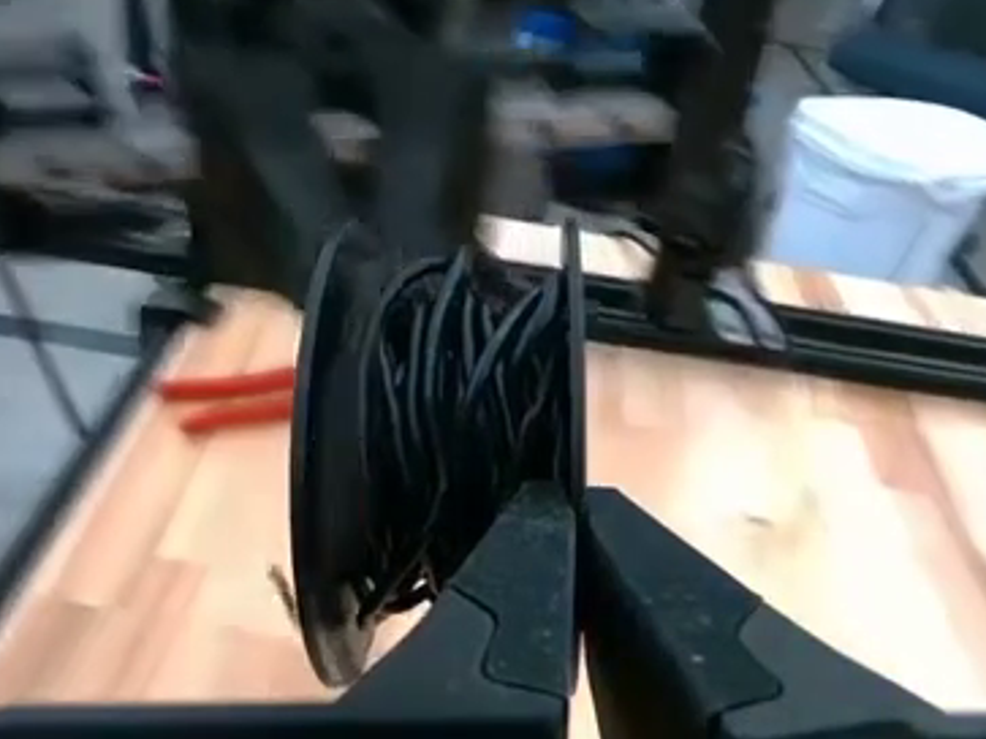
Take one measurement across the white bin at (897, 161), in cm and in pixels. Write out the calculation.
Physical size ≈ 38.1 cm
Edges: (786, 171), (981, 204)
Apparent size = √((981 − 786)² + (204 − 171)²) = 198 px
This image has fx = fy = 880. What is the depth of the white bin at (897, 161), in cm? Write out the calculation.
Distance from the camera = focal length × physical size ÷ apparent size = 880 × 38.1 ÷ 198 = 169.3 cm
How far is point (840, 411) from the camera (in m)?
0.661
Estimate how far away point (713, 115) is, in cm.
59.0
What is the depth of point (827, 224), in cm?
177.4
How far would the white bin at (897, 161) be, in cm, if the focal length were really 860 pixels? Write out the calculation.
Distance from the camera = focal length × physical size ÷ apparent size = 860 × 38.1 ÷ 198 = 165.5 cm
